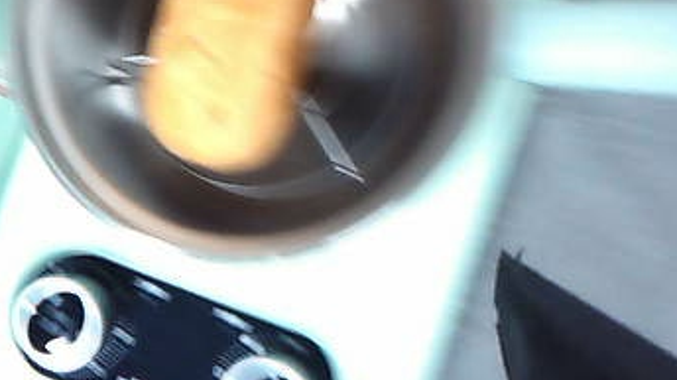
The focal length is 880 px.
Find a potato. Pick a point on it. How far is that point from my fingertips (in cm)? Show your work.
Where the fingertips would meet: pixel (235, 293), depth ≈ 12.3 cm
Potato: pixel (227, 44), depth ≈ 27.9 cm
Ahead = object depth - fingertip depth = 27.9 - 12.3 = 15.6 cm
Right of the fingertips ≈ -0.1 cm
Down from the fingertips ≈ -4.1 cm
Distance = sqrt(ahead^2 + right^2 + down^2) = sqrt(15.6^2 + (-0.1)^2 + (-4.1)^2) = 16.1 cm
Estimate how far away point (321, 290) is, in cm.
34.2
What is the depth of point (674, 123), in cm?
38.7
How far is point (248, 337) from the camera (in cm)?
33.7
